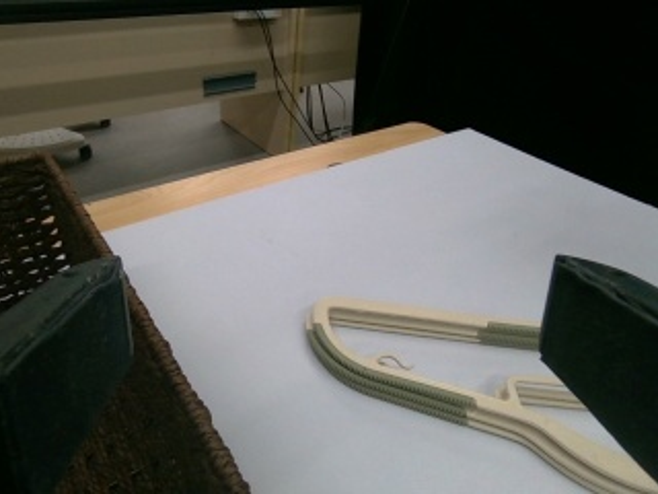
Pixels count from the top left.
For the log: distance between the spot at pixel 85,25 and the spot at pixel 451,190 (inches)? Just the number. 45.8
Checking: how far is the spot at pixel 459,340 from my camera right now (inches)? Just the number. 14.1
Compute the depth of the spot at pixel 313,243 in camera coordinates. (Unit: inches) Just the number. 17.3
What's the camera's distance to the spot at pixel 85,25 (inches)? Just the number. 46.2
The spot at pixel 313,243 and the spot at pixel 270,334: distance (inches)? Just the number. 5.0
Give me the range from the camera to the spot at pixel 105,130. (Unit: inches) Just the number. 77.2
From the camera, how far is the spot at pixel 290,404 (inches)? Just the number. 11.6
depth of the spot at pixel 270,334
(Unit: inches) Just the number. 13.4
